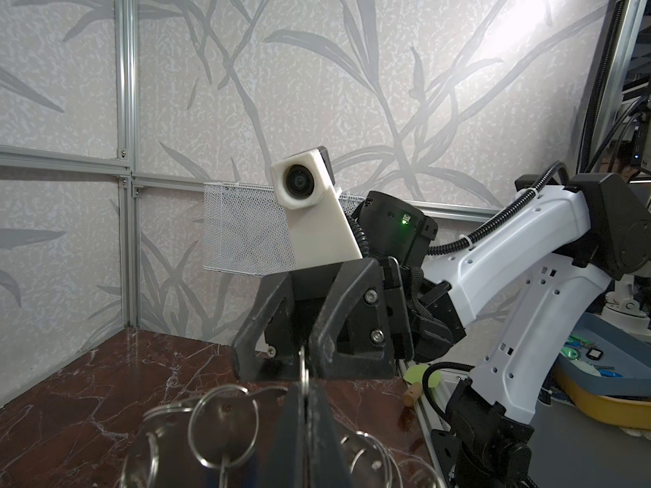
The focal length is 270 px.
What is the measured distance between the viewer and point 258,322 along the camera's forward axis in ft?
0.450

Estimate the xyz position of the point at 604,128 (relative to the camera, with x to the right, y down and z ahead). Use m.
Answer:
(0.541, -0.211, 0.575)

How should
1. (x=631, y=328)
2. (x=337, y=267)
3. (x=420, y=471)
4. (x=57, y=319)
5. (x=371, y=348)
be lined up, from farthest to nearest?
(x=631, y=328), (x=57, y=319), (x=420, y=471), (x=337, y=267), (x=371, y=348)

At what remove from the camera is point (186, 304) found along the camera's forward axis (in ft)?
2.406

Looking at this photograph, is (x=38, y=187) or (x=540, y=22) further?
(x=540, y=22)

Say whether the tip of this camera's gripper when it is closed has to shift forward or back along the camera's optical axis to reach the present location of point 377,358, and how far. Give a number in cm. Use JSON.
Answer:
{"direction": "forward", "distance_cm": 6.1}

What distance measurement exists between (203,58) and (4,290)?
23.30 inches

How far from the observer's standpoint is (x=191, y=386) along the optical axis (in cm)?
52.3

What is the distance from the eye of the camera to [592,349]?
687mm

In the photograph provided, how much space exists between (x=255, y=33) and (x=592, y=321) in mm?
1076

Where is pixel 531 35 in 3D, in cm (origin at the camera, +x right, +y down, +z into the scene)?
(42.1, -40.3, 59.5)

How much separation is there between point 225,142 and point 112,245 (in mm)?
377

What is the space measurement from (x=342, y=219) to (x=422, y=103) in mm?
555

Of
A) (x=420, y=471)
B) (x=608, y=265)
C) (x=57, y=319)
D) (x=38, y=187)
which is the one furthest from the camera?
(x=57, y=319)

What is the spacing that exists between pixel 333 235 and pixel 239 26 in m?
0.665

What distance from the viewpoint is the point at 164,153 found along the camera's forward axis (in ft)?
2.198

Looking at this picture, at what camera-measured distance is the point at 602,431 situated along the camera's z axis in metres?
0.573

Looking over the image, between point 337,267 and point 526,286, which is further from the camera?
point 526,286

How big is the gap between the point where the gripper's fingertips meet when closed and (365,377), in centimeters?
5.5

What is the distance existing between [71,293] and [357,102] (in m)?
0.754

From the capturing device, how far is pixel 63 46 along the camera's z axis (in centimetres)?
49.3

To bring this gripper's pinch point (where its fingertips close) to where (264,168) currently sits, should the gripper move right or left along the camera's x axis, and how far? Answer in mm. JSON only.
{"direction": "left", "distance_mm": 144}

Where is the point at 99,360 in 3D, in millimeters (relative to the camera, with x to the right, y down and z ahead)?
(-483, 231, 550)

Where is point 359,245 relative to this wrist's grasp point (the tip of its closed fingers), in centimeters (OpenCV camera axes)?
(3.3, -4.9, 11.4)

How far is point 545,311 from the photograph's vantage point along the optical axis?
344 mm

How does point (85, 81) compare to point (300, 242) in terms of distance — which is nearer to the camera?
point (300, 242)

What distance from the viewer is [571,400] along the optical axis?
2.074 ft
